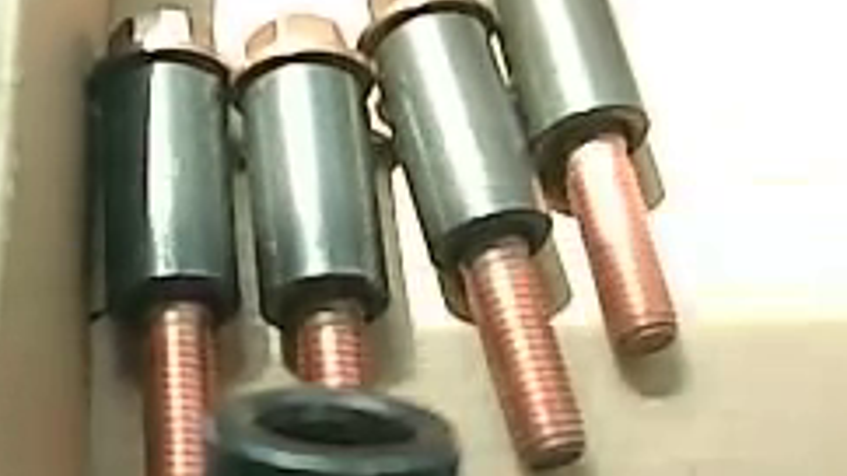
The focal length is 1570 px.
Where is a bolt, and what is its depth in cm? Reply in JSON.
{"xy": [449, 113], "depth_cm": 21.8}
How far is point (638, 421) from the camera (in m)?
0.213
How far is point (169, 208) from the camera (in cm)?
20.8
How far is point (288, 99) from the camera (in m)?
0.217
